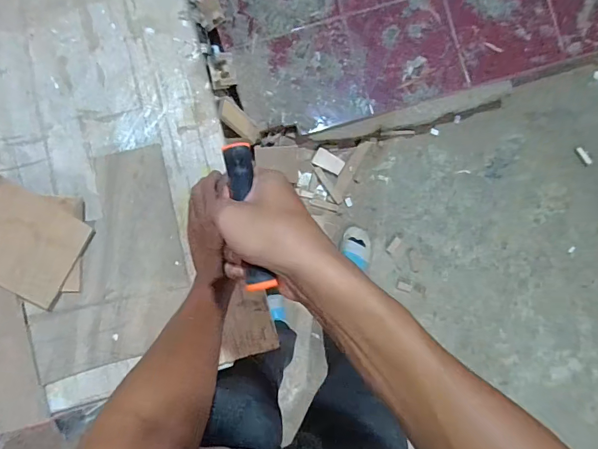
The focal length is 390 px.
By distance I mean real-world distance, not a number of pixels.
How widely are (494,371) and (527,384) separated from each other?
0.369 feet

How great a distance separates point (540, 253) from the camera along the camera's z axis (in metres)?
1.28

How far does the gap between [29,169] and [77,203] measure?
81 millimetres

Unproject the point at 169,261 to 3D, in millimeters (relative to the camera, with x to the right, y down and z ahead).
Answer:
(-183, 53, 553)

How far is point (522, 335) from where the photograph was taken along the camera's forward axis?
129.2 cm

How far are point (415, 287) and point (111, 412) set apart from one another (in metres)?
1.11

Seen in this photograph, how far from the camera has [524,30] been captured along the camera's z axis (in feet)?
3.68

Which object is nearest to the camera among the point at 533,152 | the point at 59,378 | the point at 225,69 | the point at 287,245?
the point at 287,245

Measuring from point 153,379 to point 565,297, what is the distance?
1.39m

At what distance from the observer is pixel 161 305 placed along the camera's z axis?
0.55 m

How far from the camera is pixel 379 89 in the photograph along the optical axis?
3.727 feet

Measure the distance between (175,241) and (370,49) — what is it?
0.86 meters

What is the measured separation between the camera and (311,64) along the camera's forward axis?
1122mm

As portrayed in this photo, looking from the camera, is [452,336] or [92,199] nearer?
[92,199]

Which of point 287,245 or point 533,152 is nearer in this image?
point 287,245

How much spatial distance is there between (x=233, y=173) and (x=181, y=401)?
18.4cm

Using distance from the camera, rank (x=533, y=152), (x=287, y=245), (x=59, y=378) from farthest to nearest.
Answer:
(x=533, y=152), (x=59, y=378), (x=287, y=245)

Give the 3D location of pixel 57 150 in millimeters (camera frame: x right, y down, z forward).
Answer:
(-335, -103, 544)

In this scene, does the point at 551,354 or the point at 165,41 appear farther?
the point at 551,354

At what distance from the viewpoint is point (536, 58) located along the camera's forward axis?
44.81 inches

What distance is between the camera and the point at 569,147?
125.8 centimetres

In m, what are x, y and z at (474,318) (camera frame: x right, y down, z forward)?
(0.577, 0.309, 1.291)

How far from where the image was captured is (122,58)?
546mm
